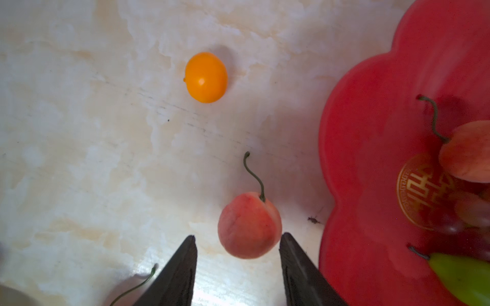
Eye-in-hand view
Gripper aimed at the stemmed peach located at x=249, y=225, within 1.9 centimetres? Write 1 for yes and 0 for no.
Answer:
1
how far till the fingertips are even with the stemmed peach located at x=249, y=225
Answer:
approximately 0.008 metres
